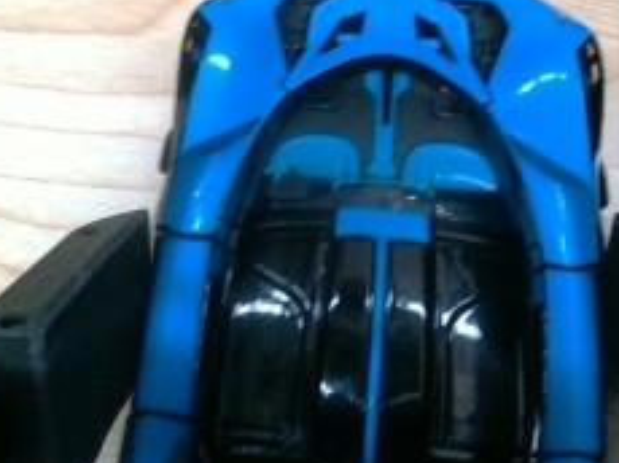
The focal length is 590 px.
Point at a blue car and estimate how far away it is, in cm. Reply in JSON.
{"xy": [367, 407], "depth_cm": 7.0}
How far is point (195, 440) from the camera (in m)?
0.07
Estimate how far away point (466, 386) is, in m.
0.07
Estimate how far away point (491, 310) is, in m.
0.08
